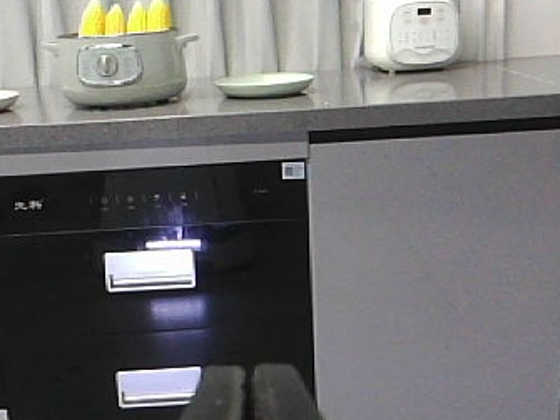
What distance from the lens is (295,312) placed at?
60.91 inches

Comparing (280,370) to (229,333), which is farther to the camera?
(229,333)

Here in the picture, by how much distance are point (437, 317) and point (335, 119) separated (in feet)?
1.381

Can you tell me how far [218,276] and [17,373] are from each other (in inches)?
16.78

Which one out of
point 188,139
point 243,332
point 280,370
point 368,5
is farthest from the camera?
point 368,5

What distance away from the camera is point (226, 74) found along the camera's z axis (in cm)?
204.8

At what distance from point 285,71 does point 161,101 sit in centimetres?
52.5

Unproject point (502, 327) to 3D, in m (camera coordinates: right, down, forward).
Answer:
(0.411, 0.218, 1.566)

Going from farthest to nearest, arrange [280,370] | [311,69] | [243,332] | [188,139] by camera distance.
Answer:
1. [311,69]
2. [243,332]
3. [188,139]
4. [280,370]

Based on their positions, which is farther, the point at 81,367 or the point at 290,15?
the point at 290,15

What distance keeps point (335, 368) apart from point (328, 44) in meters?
0.826

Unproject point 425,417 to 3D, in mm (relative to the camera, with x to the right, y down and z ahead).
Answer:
(279, 400, 1618)

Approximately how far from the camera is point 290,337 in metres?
1.561

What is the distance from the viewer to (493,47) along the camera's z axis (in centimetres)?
203.6

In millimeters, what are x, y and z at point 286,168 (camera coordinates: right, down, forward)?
(12, -73, 1470)

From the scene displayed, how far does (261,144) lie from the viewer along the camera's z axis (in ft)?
4.784

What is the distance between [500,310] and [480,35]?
771 millimetres

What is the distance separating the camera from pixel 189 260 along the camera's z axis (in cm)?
151.2

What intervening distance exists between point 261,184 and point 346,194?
0.152 m

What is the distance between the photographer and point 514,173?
58.33 inches

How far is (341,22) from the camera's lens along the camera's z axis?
2032 millimetres

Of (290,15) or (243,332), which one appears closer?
(243,332)

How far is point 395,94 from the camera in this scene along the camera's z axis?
1536mm
